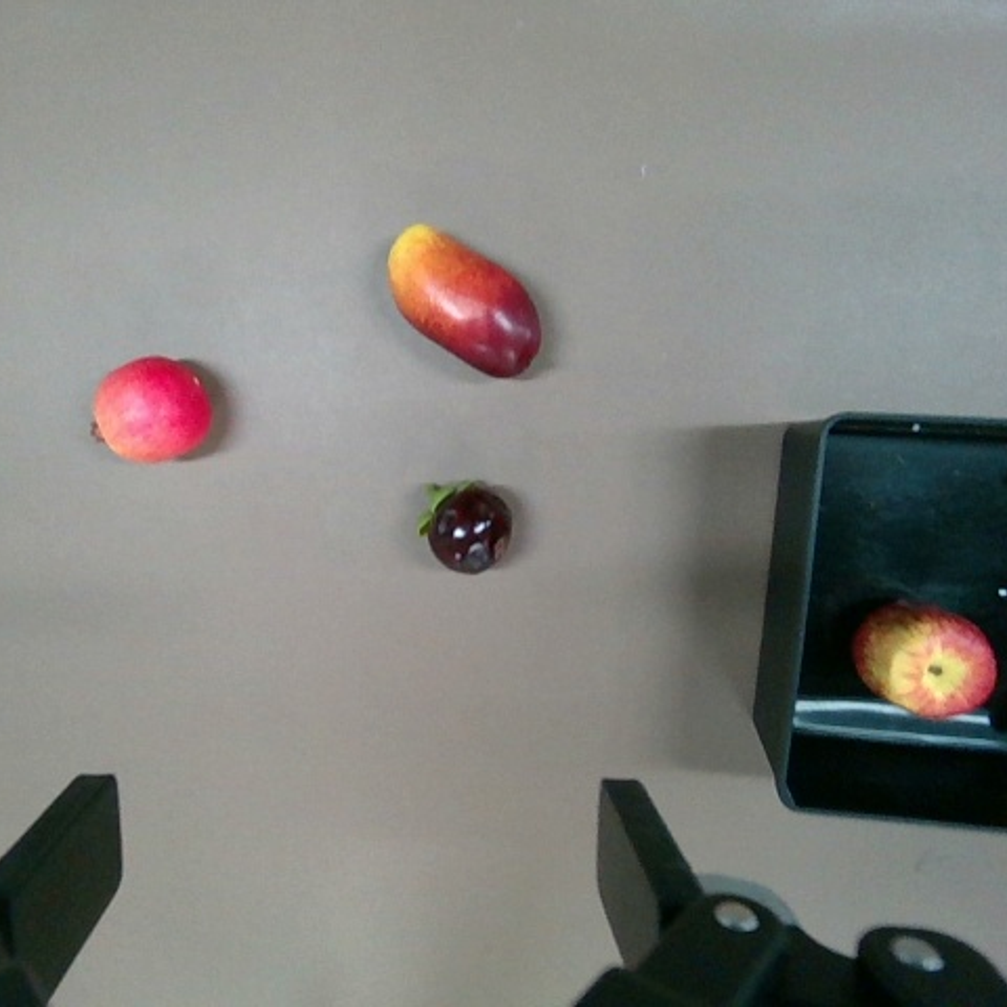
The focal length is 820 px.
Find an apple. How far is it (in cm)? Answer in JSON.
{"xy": [926, 661], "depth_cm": 49.7}
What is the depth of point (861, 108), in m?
0.516
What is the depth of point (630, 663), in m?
0.592
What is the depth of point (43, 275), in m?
0.619
